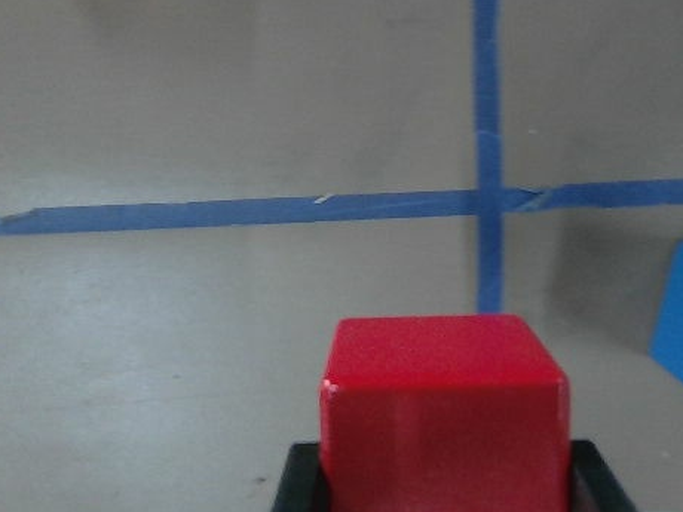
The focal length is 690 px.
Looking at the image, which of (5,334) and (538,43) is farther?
(5,334)

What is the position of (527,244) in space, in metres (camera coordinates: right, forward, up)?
(0.072, 0.263, 0.005)

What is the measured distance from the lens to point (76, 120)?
10.36 inches

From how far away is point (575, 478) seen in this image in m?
0.139

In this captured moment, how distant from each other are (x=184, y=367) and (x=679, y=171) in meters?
0.206

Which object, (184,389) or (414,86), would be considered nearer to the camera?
(414,86)

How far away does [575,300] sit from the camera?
0.266 metres

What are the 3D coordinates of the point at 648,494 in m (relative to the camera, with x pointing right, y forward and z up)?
(0.126, 0.279, -0.098)

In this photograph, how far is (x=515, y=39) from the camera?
250 mm

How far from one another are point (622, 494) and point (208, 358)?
0.183 metres

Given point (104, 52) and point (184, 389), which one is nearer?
point (104, 52)

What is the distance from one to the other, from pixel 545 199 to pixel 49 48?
7.61 inches

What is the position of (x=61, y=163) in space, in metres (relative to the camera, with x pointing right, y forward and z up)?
(-0.105, 0.266, 0.035)

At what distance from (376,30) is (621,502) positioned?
185 millimetres

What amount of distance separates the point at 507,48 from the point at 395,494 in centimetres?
17.3

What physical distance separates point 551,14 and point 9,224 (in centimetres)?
21.9

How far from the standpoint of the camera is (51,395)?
0.282 metres

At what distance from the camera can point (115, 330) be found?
276 mm

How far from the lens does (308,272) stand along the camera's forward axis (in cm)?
26.9

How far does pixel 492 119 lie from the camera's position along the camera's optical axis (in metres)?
0.256

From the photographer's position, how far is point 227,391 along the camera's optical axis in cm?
27.9
